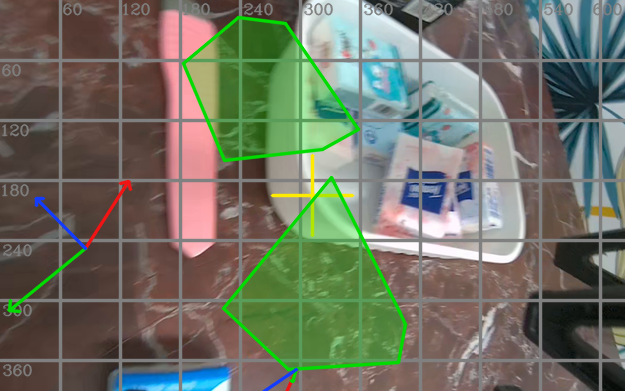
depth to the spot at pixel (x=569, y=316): 4.4 inches.
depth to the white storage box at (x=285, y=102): 8.6 inches.
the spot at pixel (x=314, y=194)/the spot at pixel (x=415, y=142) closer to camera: The spot at pixel (x=314, y=194).
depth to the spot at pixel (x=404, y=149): 10.7 inches.
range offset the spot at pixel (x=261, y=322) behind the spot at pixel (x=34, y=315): 2.4 inches.
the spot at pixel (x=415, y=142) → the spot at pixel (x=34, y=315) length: 9.8 inches.
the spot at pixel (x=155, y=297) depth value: 7.7 inches.
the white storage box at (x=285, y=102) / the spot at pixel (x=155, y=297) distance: 5.0 inches.
